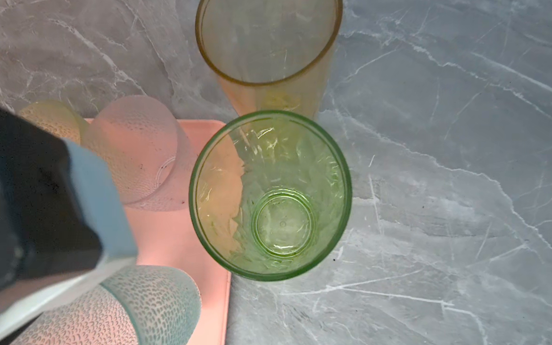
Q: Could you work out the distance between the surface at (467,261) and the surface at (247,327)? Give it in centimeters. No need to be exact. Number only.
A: 19
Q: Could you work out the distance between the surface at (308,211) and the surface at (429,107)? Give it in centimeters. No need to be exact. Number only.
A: 14
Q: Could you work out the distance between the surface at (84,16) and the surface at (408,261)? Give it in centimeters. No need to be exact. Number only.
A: 44
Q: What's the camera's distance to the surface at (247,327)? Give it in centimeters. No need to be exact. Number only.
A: 28
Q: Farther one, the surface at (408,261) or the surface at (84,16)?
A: surface at (84,16)
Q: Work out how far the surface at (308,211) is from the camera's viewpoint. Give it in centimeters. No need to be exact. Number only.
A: 29
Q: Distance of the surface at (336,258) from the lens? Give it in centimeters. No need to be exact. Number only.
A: 29
